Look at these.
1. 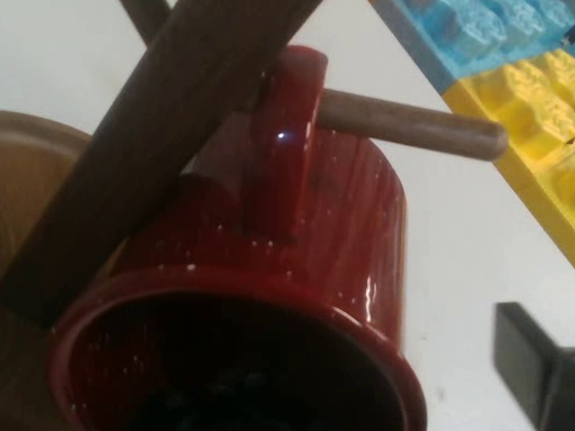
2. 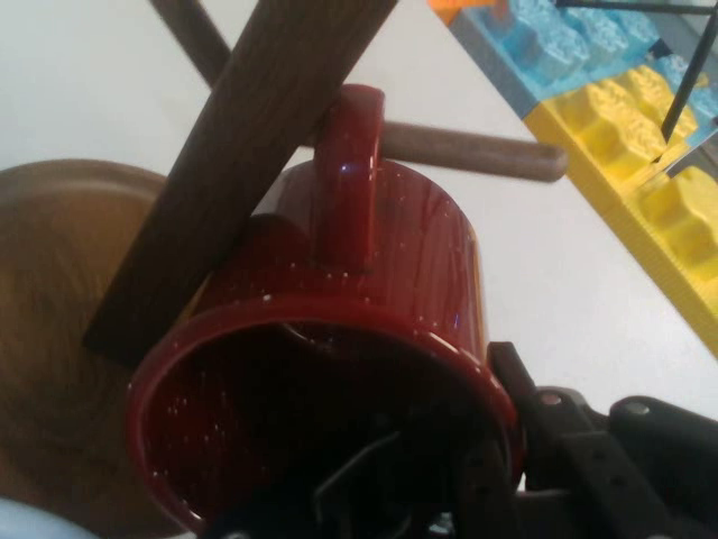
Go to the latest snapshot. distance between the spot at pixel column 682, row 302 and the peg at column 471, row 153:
68.3 cm
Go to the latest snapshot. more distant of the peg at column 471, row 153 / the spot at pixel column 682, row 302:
The spot at pixel column 682, row 302
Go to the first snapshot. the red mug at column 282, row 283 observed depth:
15.0 cm
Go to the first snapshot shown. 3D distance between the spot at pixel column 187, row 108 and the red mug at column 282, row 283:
4.7 cm
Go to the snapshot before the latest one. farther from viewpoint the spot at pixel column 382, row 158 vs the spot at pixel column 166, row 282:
The spot at pixel column 382, row 158
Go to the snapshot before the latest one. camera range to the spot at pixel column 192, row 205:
17.5 cm
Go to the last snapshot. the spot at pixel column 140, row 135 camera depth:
32.3 cm
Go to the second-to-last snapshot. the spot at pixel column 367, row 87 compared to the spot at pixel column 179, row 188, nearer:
The spot at pixel column 179, row 188
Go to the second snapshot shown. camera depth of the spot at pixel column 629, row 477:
10.3 cm
